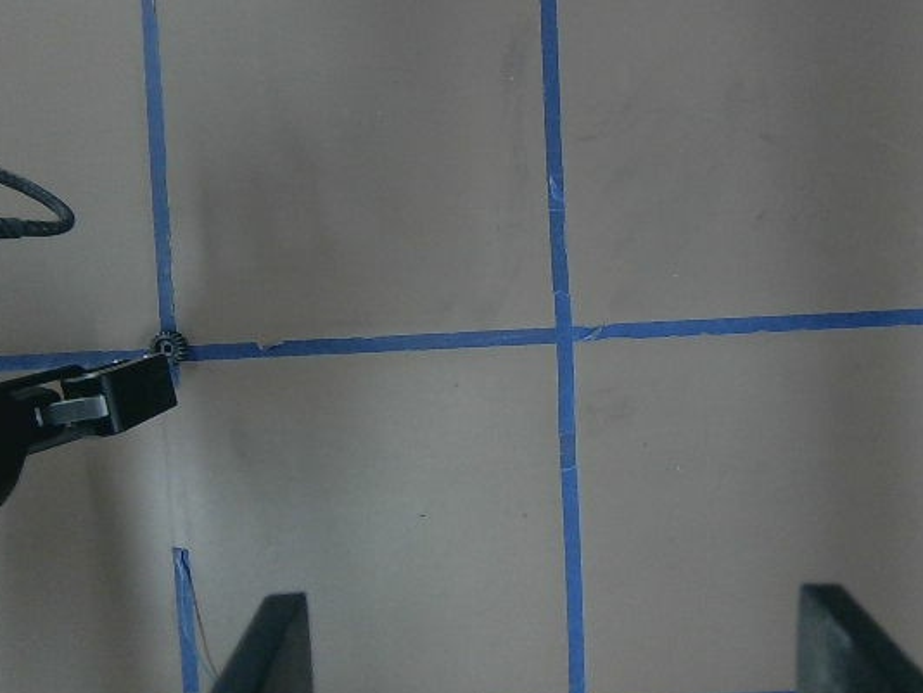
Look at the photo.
Find the distance between the blue tape @ (184, 578) and the camera.
Answer: approx. 20.1 in
Please say distance from gripper finger tip until the small black toothed bearing gear @ (168, 339).
Answer: approx. 15.7 in
Which way, and how far, should the hand shift sideways to be centered on the blue tape @ (184, 578)?
Answer: left 8.1 in
